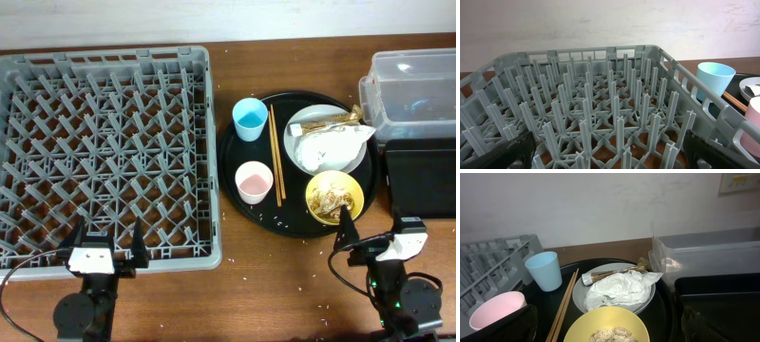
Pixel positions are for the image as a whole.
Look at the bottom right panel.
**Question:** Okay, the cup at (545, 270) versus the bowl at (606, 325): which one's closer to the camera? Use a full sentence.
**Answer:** In the comparison between the cup at (545, 270) and the bowl at (606, 325), the closer to the camera is the bowl.

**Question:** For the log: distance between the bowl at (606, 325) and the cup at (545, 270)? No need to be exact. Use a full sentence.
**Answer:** The segment joining the bowl at (606, 325) and the cup at (545, 270) has a length of 198 mm.

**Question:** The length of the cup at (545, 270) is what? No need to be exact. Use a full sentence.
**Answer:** In real life, the cup at (545, 270) is about 104 mm long.

